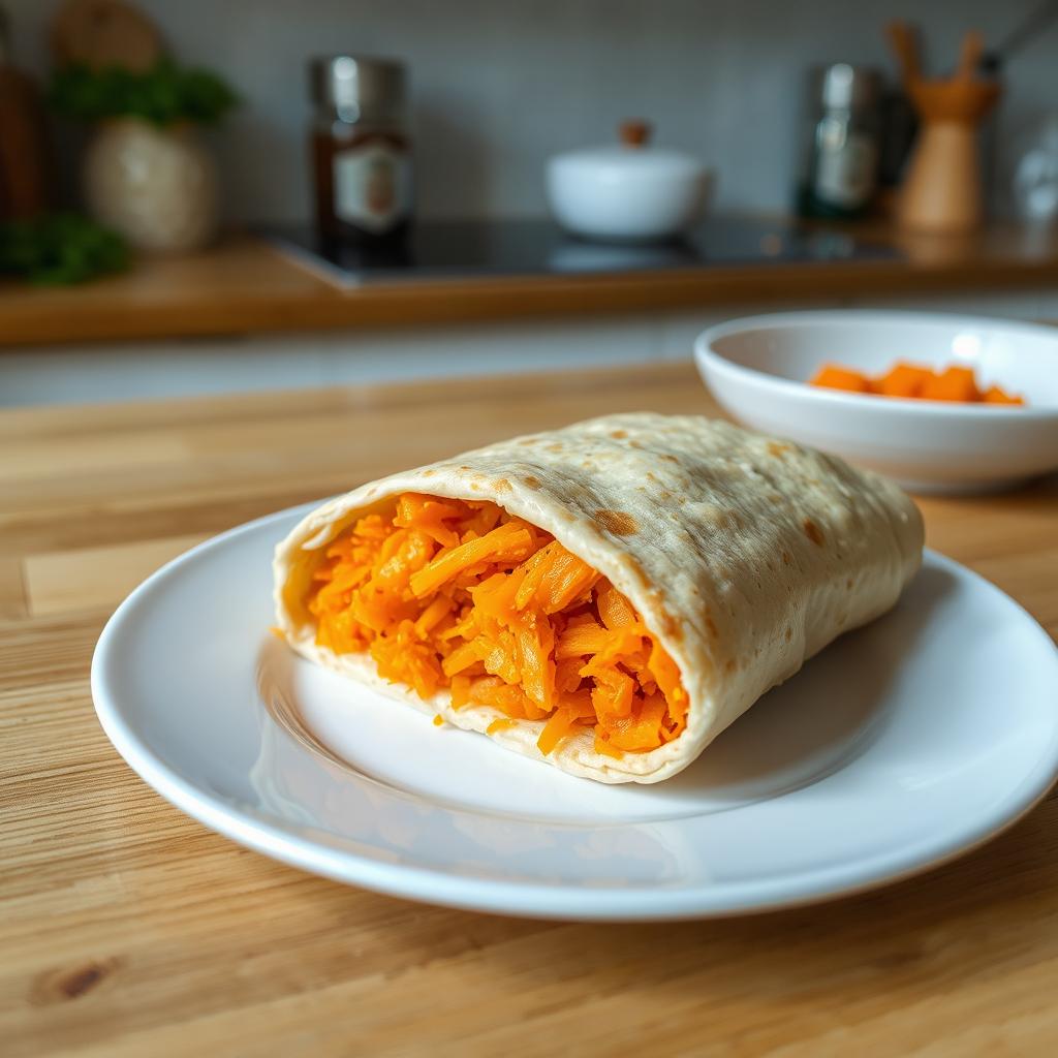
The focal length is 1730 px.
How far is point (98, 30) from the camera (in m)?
1.742
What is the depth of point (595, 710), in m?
0.851
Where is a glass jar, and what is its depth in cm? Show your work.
Position in the image: (361, 148)
Edge pixels: (356, 57), (365, 239)
Size in pixels = sqrt((365 - 356)^2 + (239 - 57)^2) = 182 px
Physical size ≈ 18.1 cm
Distance = focal length * physical size / size in pixels = 1730 * 18.1 / 182 = 172.0 cm
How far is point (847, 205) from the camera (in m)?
2.091
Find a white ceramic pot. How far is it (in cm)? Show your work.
Position in the image: (627, 189)
Edge pixels: (547, 189), (708, 191)
Size in pixels = sqrt((708 - 547)^2 + (191 - 189)^2) = 161 px
Physical size ≈ 16.9 cm
Distance = focal length * physical size / size in pixels = 1730 * 16.9 / 161 = 181.6 cm
